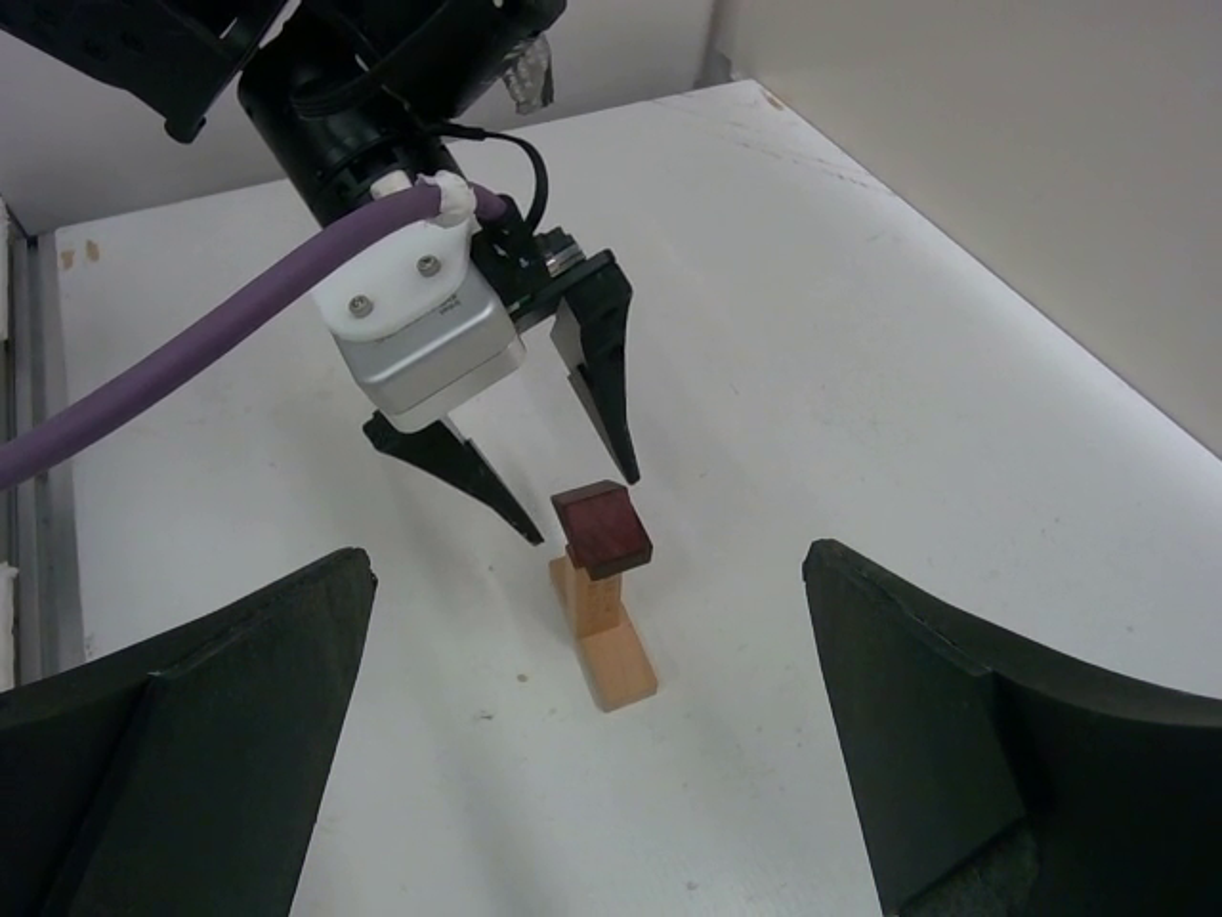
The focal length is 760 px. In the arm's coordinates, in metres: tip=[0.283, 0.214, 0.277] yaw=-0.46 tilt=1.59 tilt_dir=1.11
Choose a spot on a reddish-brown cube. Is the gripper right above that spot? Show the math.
Reddish-brown cube: at (608, 543)
Going straight down, the gripper lands at: (569, 874)
Error right in the image ~ 0.012 m
Error up in the image ~ 0.105 m
Image right, in the arm's axes = (cos(yaw), sin(yaw)) = (cos(-0.46), sin(-0.46)) = (0.896, -0.444)
Image up, in the arm's axes = (-sin(yaw), cos(yaw)) = (0.444, 0.896)
Move = error right * image right + error up * image up = 0.012 * (0.896, -0.444) + 0.105 * (0.444, 0.896) = (0.057, 0.089) m
New position = tip + move = (0.283, 0.214) + (0.057, 0.089) = (0.340, 0.303) m
Distance to move = sqrt(0.057**2 + 0.089**2) = 0.106 m
Lined up (within 0.02 m)? 0.106 >= 0.02, so no
